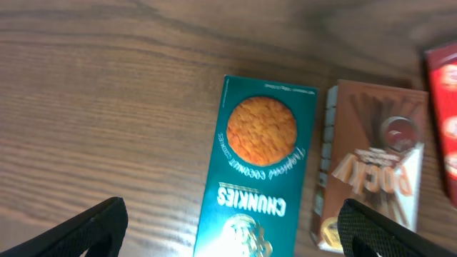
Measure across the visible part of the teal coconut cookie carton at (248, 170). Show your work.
Actual size ≈ 7.6 cm
Opposite edges: (209, 165), (302, 179)
Apparent size = √((302 − 209)² + (179 − 165)²) = 94 px
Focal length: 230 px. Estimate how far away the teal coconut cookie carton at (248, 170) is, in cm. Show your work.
Depth = focal length × actual size / apparent size = 230 × 7.6 / 94 = 18.6 cm
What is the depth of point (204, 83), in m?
0.24
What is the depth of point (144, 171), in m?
0.24
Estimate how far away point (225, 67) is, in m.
0.24
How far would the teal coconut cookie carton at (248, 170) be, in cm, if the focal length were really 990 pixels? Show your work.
Depth = focal length × actual size / apparent size = 990 × 7.6 / 94 = 80.0 cm
